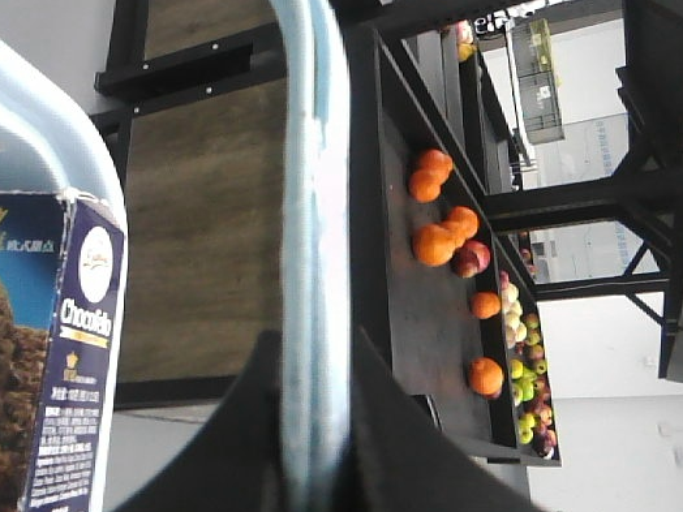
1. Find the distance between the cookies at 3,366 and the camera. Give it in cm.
23.3 cm.
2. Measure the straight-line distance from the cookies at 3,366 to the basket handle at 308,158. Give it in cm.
18.9 cm.
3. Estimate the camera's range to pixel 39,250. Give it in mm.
231 mm.
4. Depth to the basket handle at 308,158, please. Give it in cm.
9.5 cm.
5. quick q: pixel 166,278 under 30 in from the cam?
No.
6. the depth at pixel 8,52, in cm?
20.5 cm.
